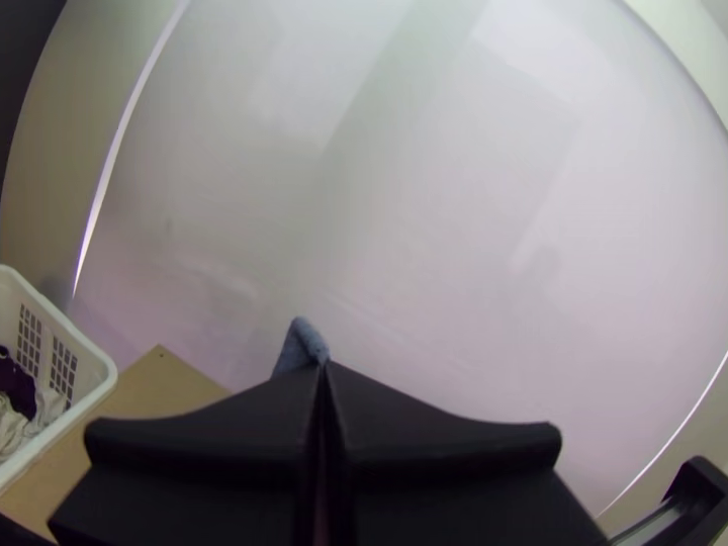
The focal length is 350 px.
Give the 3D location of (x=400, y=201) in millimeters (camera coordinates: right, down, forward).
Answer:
(70, -132, 639)

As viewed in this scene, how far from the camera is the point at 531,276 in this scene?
0.66 meters

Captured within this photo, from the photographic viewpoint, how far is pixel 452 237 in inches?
25.60

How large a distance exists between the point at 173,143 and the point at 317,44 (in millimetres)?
367

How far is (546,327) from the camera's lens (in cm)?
68.2

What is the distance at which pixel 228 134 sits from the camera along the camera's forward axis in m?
0.62

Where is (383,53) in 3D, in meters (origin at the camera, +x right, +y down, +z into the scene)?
(0.050, -0.419, 0.573)

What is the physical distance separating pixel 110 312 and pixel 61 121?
22.85 inches

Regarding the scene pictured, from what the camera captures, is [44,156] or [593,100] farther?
[44,156]

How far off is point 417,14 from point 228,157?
19.03 inches

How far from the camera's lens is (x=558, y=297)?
0.67 metres

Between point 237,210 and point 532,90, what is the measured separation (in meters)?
0.65

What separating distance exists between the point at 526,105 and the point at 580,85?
0.529 feet

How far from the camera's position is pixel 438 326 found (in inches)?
27.25

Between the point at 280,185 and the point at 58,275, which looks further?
the point at 58,275

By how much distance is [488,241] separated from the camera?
0.65m

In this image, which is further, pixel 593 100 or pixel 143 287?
pixel 143 287

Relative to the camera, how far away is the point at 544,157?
60.3 cm

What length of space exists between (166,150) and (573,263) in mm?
906

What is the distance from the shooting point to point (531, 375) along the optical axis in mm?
710

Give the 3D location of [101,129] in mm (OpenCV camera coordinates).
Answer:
(-637, -367, 631)
